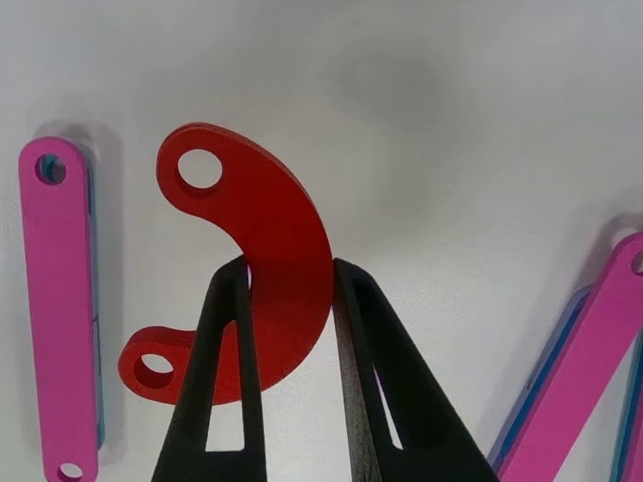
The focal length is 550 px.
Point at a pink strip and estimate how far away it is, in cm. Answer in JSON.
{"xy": [53, 202], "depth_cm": 16.8}
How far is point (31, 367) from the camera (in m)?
0.20
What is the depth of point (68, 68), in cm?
16.5
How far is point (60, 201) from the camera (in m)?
0.17
